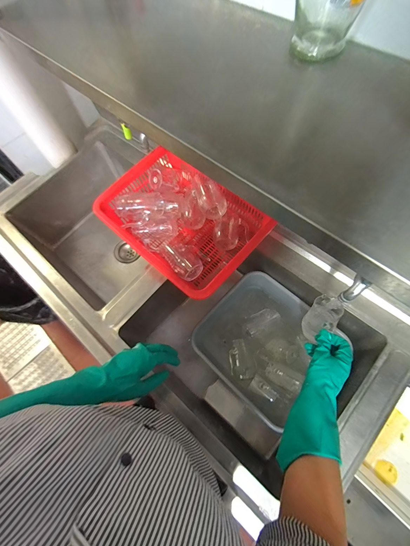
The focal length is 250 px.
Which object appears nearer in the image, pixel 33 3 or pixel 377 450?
pixel 33 3

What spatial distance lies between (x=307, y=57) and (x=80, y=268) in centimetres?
100.1

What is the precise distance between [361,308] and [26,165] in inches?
50.24

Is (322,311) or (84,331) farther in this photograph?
(84,331)

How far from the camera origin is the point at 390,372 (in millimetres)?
553

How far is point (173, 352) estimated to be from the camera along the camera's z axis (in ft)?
1.733

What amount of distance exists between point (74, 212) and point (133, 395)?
0.921 metres

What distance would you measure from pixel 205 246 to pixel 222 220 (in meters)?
0.089

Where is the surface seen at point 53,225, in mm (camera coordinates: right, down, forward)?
(-637, -198, 1066)

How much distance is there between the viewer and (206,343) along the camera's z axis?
0.801 m

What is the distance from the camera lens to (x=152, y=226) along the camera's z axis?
0.700m

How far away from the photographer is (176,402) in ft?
1.905

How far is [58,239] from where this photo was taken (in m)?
1.108

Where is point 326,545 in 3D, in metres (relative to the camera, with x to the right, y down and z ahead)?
(0.143, 0.320, 0.298)

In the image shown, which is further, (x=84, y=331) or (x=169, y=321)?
(x=169, y=321)

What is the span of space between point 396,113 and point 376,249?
0.665 ft

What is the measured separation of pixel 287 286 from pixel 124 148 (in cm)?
76.1

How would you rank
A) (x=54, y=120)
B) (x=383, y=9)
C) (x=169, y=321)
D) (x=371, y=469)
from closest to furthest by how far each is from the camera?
1. (x=383, y=9)
2. (x=371, y=469)
3. (x=169, y=321)
4. (x=54, y=120)

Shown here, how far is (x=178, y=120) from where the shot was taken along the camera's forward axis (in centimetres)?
32.1

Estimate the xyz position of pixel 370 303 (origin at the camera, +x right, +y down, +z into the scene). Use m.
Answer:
(0.396, 0.074, 0.608)

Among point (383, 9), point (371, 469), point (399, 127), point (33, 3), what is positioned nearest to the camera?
point (399, 127)

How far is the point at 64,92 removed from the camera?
96.3cm

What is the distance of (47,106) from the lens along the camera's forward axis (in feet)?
3.180
